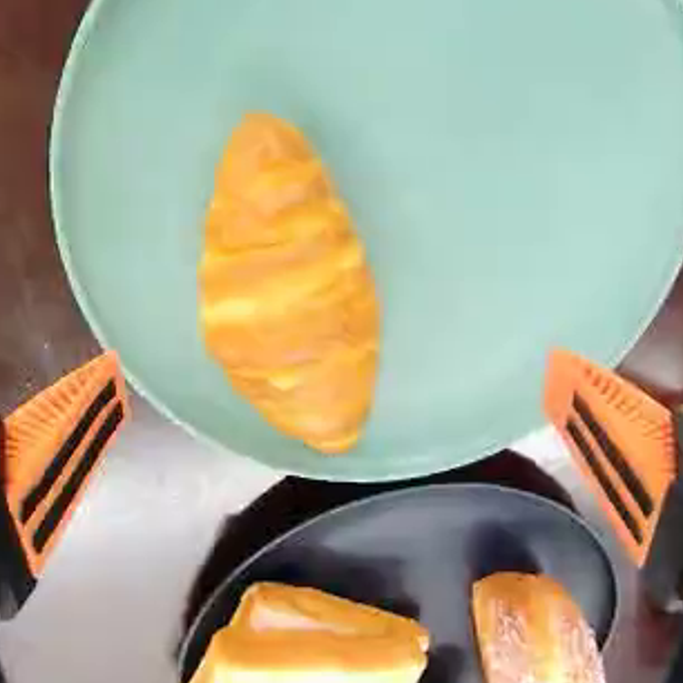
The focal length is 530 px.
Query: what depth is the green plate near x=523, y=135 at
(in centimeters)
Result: 21.6 centimeters
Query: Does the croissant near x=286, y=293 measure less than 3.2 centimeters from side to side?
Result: no
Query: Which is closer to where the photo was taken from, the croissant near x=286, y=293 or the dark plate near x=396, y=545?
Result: the croissant
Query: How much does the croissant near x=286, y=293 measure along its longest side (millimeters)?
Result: 121 millimeters
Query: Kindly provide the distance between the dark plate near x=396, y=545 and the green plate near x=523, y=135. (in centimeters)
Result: 22.1 centimeters
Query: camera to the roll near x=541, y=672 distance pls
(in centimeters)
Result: 26.4 centimeters
